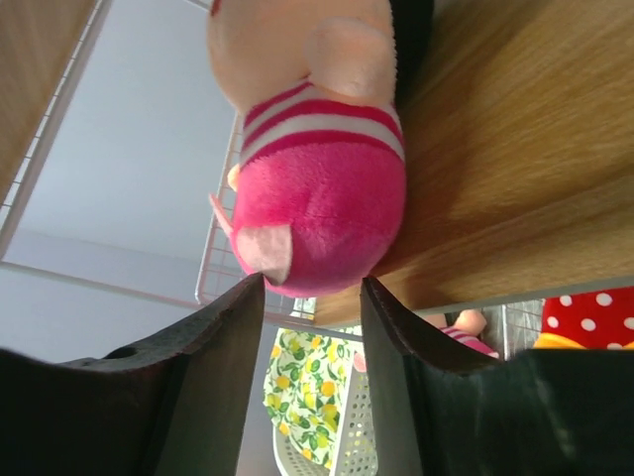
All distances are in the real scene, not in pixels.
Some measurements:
<question>distance from pixel x=329, y=154 to pixel x=322, y=433? Spell it out.</question>
<answer>fifty-five centimetres</answer>
<question>Work out how far pixel x=322, y=433 is from the camera's viewpoint. Spell it out.</question>
<answer>fifty-eight centimetres</answer>
<question>Compute the depth of pixel x=456, y=23 in camera coordinates. Spell it out.</question>
<answer>sixteen centimetres</answer>
<question>which one is more distant pixel x=415, y=413 or pixel x=71, y=219</question>
<answer>pixel x=71, y=219</answer>
<question>need distance pixel x=456, y=23 to pixel x=278, y=321
Spell it out.</question>
<answer>seventeen centimetres</answer>
<question>Guess how far pixel x=262, y=297 is from the lens. Spell it out.</question>
<answer>fifteen centimetres</answer>
<question>What's the distance from my viewpoint to pixel x=329, y=154? Spell it out.</question>
<answer>thirteen centimetres</answer>
<question>How much is the distance from pixel x=415, y=413 to pixel x=71, y=219? Spell it out.</question>
<answer>eighty-two centimetres</answer>
